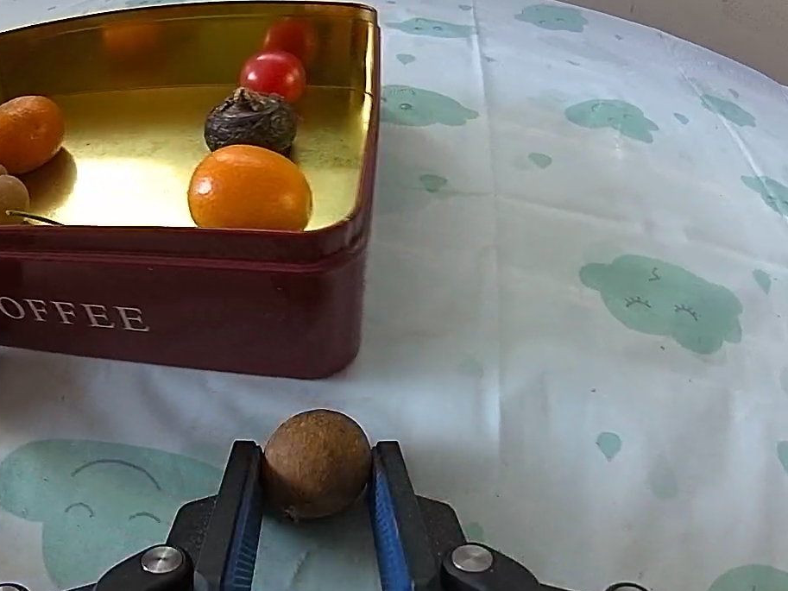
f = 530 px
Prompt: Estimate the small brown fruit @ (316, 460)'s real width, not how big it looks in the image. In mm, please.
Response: From the image, the width of the small brown fruit @ (316, 460) is estimated at 23 mm.

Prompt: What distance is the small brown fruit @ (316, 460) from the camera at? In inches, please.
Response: The distance from the camera to the small brown fruit @ (316, 460) is 4.3 in.

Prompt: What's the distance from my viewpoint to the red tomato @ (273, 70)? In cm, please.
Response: The red tomato @ (273, 70) appears at a camera distance of 22.4 cm.

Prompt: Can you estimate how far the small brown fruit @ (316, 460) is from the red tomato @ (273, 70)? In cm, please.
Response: Between the red tomato @ (273, 70) and the small brown fruit @ (316, 460), the distance is 18.6 cm.

